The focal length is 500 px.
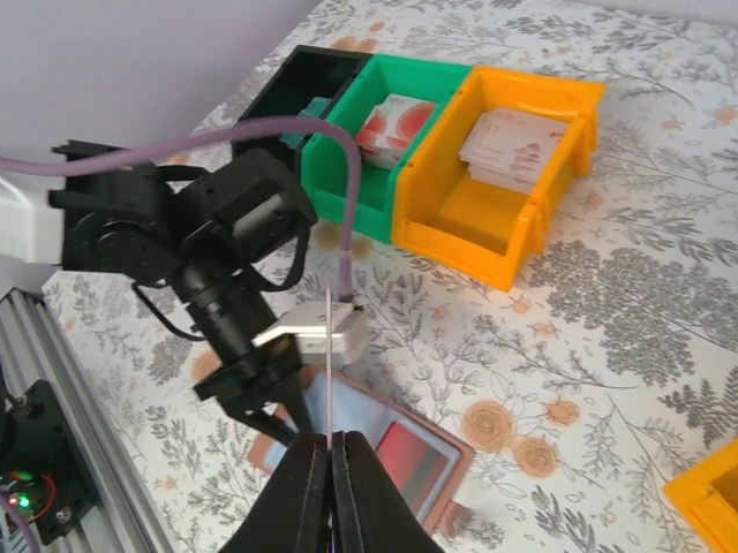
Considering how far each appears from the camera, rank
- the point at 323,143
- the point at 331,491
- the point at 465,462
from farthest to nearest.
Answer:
the point at 323,143, the point at 465,462, the point at 331,491

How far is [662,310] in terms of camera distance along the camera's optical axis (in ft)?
1.29

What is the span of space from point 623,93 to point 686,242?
175 millimetres

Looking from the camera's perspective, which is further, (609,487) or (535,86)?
(535,86)

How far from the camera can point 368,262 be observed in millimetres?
510

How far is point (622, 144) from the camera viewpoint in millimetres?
475

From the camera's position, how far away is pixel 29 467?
475 mm

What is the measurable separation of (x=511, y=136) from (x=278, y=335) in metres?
0.28

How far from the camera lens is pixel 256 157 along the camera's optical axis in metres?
0.34

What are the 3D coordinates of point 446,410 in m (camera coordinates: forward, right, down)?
(0.411, 0.063, 0.110)

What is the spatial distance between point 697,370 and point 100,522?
0.54 metres

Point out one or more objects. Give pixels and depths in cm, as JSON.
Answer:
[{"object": "red card", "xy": [414, 456], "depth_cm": 40.0}]

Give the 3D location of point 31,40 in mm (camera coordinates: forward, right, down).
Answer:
(574, -417, -292)

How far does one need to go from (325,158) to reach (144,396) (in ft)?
1.07

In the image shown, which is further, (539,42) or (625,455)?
(539,42)

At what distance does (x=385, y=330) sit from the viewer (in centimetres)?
46.6

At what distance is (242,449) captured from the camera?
0.46m

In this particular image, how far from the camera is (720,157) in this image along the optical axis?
0.44 meters
